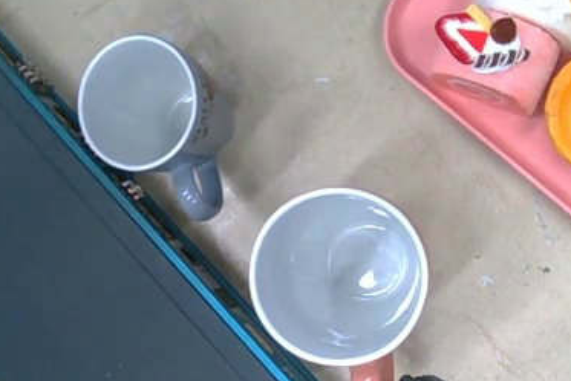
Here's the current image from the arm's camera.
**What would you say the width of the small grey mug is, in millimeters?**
81

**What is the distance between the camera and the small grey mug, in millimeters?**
356

